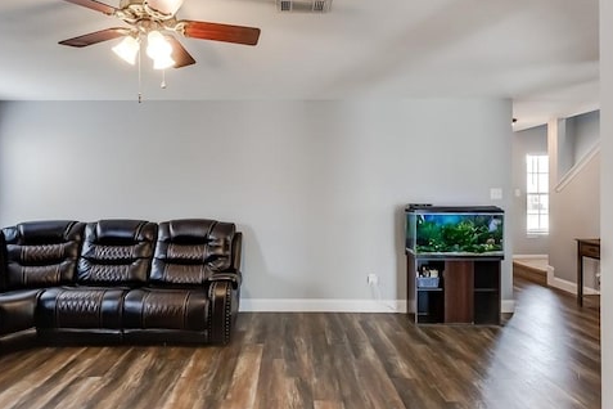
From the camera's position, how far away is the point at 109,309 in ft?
10.8

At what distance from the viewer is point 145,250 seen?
3914 mm

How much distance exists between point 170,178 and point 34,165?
1677mm

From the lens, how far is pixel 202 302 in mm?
3345

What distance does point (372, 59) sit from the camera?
9.98 feet

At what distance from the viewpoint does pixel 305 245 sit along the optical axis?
450 cm

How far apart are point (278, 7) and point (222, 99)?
241 cm

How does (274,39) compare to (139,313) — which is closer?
(274,39)

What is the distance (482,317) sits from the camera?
4.27 meters

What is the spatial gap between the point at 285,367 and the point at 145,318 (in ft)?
4.38

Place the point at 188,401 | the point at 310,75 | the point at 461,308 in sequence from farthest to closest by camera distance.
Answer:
the point at 461,308
the point at 310,75
the point at 188,401

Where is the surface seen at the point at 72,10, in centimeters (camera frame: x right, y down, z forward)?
(-139, -115, 209)

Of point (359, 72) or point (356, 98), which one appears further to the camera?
point (356, 98)

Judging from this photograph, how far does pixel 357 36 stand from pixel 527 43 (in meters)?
1.25

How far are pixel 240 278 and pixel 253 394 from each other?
5.38ft

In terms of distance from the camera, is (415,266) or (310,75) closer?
(310,75)

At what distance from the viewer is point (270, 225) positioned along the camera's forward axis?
447 cm

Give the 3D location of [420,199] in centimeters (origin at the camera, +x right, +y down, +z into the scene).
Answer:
(135, -6, 455)

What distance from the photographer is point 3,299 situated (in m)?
3.12

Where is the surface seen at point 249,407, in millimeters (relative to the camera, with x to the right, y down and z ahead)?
(-372, 1304, 2436)

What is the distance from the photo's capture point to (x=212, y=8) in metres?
2.09

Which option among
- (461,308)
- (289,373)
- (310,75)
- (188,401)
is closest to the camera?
(188,401)

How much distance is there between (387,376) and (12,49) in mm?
3812
